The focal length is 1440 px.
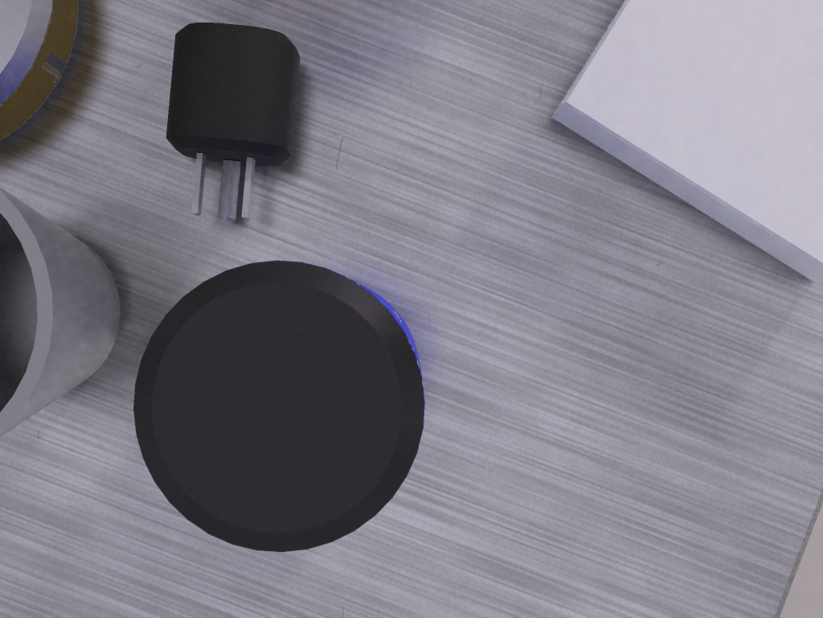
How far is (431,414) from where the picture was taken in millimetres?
392

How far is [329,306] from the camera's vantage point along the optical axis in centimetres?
25.8

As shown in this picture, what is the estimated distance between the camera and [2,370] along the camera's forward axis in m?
0.388

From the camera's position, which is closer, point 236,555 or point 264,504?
point 264,504

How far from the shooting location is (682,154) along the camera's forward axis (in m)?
0.364

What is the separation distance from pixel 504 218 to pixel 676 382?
65 millimetres

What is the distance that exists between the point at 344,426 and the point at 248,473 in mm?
19

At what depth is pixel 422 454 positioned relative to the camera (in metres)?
0.392

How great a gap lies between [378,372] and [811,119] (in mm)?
162

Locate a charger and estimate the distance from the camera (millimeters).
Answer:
[232,105], 354 millimeters

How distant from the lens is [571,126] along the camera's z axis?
0.387m

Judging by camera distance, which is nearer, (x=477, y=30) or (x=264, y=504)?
(x=264, y=504)

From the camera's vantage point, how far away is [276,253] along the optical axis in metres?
0.392

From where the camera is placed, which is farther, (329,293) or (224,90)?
(224,90)

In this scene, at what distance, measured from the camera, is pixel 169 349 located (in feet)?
0.847

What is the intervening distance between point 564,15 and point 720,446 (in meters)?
0.125

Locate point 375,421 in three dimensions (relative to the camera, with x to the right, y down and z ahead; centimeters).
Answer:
(-0.6, 2.0, 25.8)

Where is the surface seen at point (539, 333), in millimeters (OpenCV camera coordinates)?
(35, 7, 392)
